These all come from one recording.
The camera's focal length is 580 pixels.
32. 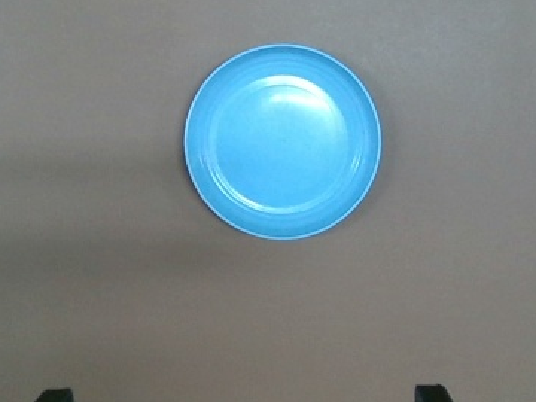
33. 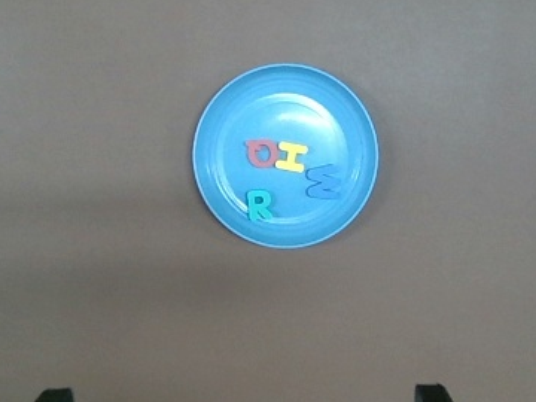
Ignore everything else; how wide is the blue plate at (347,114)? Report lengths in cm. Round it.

20

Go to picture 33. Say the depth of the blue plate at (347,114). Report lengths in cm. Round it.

62

